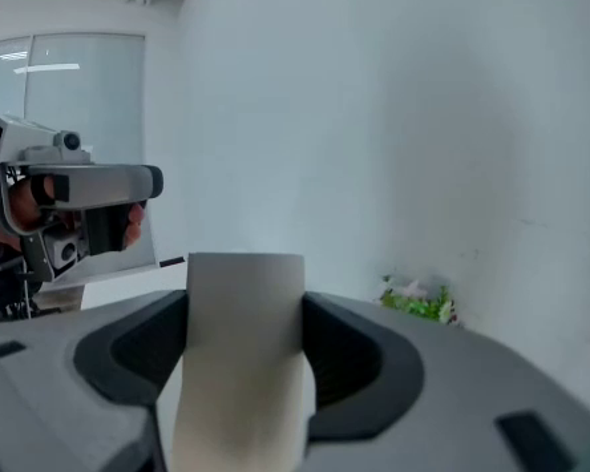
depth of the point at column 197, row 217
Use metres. roughly 1.333 metres
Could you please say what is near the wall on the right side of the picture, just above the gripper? It is a green leafy plant with some pale pink or white parts.
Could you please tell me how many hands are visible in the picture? One hand is visible.
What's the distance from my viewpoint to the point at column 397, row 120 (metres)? roughly 0.323 metres
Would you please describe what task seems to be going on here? The gripper seems to be holding a pale, smooth-sided object, perhaps to pick it up or move it.
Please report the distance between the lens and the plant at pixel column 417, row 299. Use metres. roughly 0.313 metres
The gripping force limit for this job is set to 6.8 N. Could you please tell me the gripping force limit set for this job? 6.8 N
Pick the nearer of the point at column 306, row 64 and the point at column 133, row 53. the point at column 306, row 64
